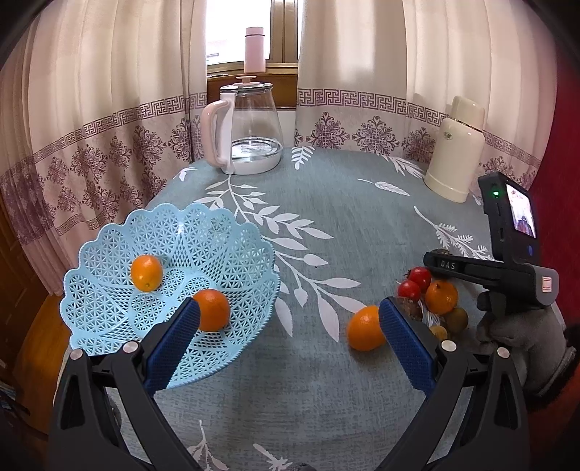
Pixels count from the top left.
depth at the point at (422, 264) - 26.3 centimeters
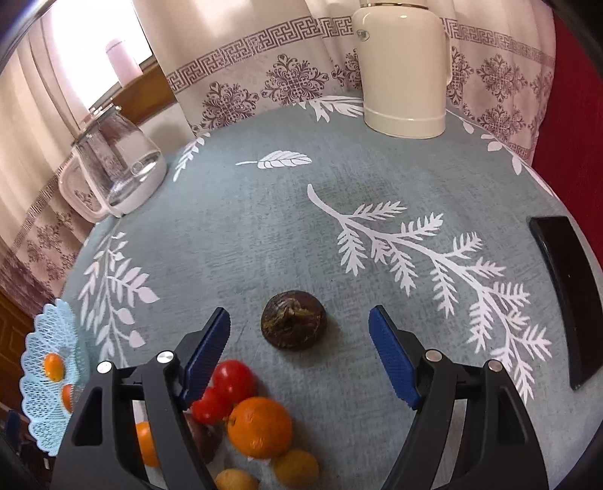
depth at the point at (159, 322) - 18.3 centimeters
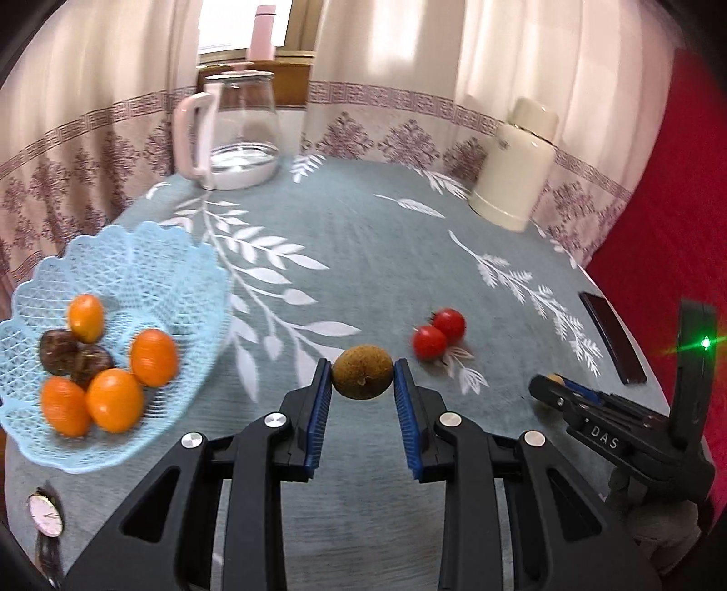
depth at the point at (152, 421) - 11.9 centimeters
